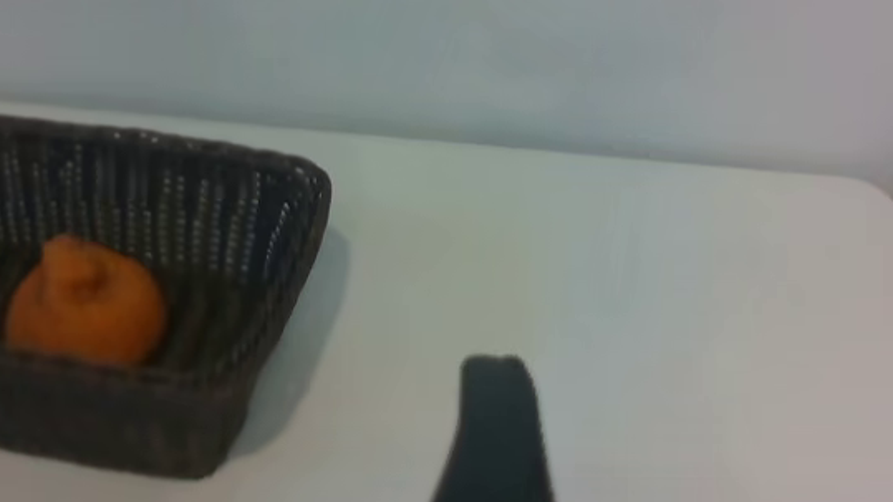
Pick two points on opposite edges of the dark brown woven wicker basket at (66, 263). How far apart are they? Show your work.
True span ≈ 19.0 cm
Edges: (36, 452), (89, 127)
Span in the image = √((89 - 36)² + (452 - 127)²) = 329 px
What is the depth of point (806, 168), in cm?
67.8
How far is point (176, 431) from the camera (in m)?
0.418
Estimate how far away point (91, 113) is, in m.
0.720
